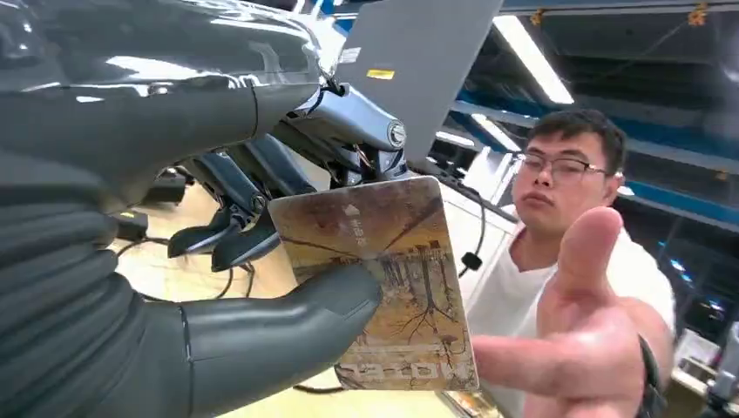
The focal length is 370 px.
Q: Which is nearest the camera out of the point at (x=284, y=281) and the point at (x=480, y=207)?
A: point at (x=480, y=207)
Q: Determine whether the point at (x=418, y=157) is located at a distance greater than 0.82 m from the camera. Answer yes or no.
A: No
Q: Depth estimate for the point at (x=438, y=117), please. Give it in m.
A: 0.46
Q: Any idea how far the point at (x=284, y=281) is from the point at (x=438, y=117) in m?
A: 0.37
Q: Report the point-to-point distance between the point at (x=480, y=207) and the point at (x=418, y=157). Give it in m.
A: 0.12
